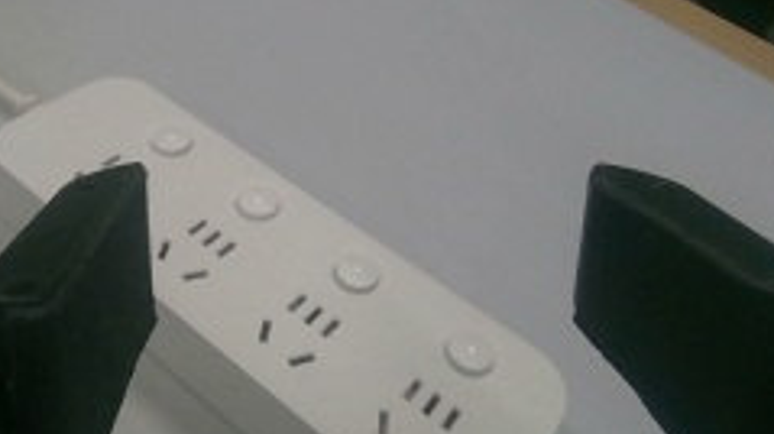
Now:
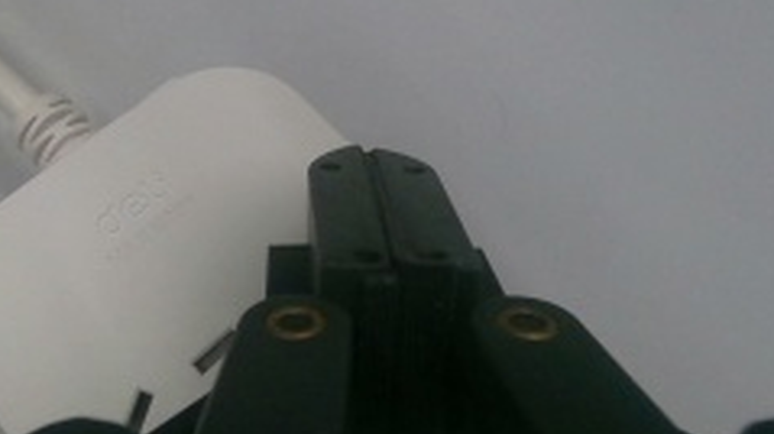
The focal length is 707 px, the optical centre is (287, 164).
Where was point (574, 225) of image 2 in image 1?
[295, 162]
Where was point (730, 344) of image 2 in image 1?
[373, 205]
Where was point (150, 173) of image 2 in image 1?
[81, 106]
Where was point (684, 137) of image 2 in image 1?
[353, 129]
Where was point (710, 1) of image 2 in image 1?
[370, 78]
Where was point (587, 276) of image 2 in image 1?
[301, 181]
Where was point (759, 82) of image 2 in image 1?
[393, 109]
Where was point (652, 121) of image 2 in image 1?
[337, 123]
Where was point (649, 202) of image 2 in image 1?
[334, 153]
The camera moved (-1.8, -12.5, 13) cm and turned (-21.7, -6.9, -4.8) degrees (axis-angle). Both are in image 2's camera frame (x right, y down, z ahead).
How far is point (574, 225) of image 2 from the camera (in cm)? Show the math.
Same point in image 1: (295, 162)
Lens distortion: small
Corrected for the turn = (295, 162) rotated by (21.7, 6.9, 4.8) degrees = (398, -116)
Parallax in y = -116 - 225 = -341 px
Pixels from centre = -116 - 164 = -280 px
Depth = (focal length * move down - pixels from centre * move ahead) / parallax = (707 * (-12.5) - (-280) * 13) / (-341) = (-8837.5 - (-3640)) / (-341) = -5197.5 / (-341) = 15.2 cm
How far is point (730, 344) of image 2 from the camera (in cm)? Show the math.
Same point in image 1: (373, 205)
Lens distortion: small
Corrected for the turn = (373, 205) rotated by (21.7, 6.9, 4.8) degrees = (477, -62)
Parallax in y = -62 - 344 = -406 px
Pixels from centre = -62 - 164 = -226 px
Depth = (focal length * move down - pixels from centre * move ahead) / parallax = (707 * (-12.5) - (-226) * 13) / (-406) = (-8837.5 - (-2938)) / (-406) = -5899.5 / (-406) = 14.5 cm
